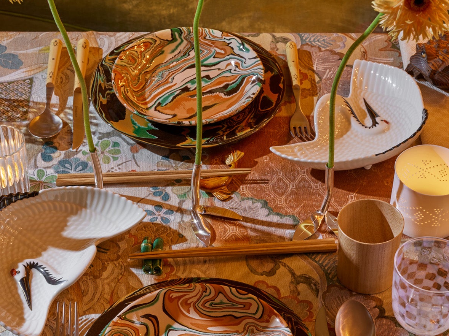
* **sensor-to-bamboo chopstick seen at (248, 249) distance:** 1.28 meters.
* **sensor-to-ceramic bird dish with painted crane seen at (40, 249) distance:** 1.27 meters.
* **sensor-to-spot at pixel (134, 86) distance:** 1.52 meters.
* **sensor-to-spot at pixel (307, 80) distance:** 1.54 meters.
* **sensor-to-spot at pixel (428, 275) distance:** 1.21 meters.
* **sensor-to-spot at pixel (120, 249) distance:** 1.29 meters.
